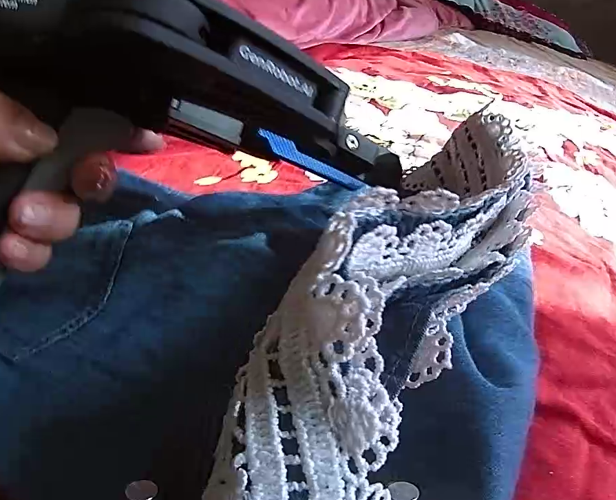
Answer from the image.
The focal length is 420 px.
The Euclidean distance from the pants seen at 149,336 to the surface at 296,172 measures 0.162 m.
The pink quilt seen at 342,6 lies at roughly 0.788 m from the camera.
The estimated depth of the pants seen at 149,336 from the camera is 0.164 m.
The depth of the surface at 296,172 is 0.286 m.
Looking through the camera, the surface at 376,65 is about 0.536 m away.
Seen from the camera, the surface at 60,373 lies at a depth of 0.152 m.
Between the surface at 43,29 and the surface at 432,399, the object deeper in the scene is the surface at 432,399.
